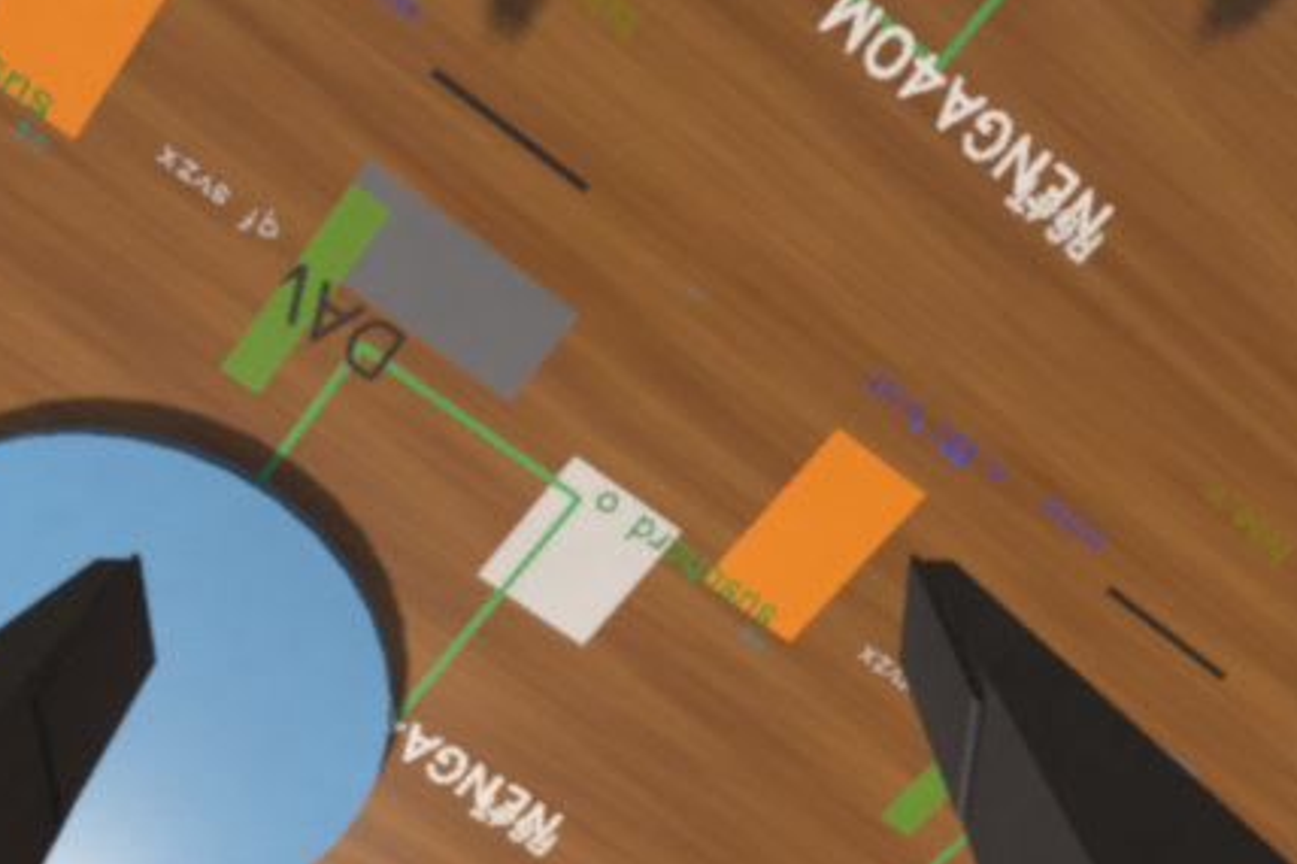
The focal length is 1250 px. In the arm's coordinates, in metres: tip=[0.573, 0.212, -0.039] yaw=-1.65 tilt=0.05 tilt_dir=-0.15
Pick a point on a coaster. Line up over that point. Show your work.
Coaster: pixel (222, 698)
Going straight down, the gripper lands at: (544, 454)
Error right in the picture ≈ -0.059 m
Error up in the picture ≈ -0.047 m
Picture right, in the arm's axes = (cos(yaw), sin(yaw)) = (cos(-1.65), sin(-1.65)) = (-0.079, -0.997)
Picture up, in the arm's axes = (-sin(yaw), cos(yaw)) = (0.997, -0.079)
Move = error right × picture right + error up × picture up = -0.059 × (-0.079, -0.997) + (-0.047) × (0.997, -0.079) = (-0.042, 0.063) m
Target = tip + move = (0.573, 0.212) + (-0.042, 0.063) = (0.531, 0.275) m
Length of the move = √((-0.042)² + 0.063²) = 0.076 m
Already lined up (within 0.02 m)? 0.076 ≥ 0.02, so no
